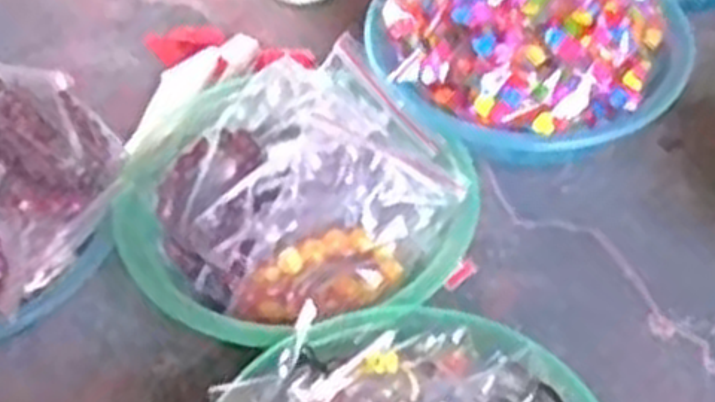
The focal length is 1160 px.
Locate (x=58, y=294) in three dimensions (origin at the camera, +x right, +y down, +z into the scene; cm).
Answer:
(-19.4, 6.0, 76.2)

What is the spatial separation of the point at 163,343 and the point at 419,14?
30.8 centimetres

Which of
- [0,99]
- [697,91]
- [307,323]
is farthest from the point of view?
[697,91]

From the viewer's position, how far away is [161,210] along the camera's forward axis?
808 millimetres

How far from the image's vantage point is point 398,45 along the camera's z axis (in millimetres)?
880

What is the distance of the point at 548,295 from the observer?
31.70 inches

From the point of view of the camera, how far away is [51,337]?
2.506ft

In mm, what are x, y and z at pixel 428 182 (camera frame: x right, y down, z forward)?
(47, -12, 769)

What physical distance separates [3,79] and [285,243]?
0.223m

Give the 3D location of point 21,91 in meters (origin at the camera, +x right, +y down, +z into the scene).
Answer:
(-0.225, -0.073, 0.788)

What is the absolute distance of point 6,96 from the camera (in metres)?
0.783

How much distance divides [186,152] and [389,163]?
156 mm

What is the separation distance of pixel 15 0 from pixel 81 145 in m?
0.301

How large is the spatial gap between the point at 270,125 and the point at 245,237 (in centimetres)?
10.4

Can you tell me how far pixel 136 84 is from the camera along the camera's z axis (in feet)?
3.319

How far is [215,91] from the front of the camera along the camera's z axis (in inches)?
34.01

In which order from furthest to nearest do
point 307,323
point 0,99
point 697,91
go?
point 697,91, point 0,99, point 307,323

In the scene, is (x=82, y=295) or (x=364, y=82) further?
(x=364, y=82)

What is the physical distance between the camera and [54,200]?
2.494ft

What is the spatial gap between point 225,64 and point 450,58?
7.46 inches

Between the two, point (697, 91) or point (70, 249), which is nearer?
point (70, 249)

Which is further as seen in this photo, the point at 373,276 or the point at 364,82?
the point at 364,82

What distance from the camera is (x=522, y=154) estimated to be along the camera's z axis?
815 millimetres
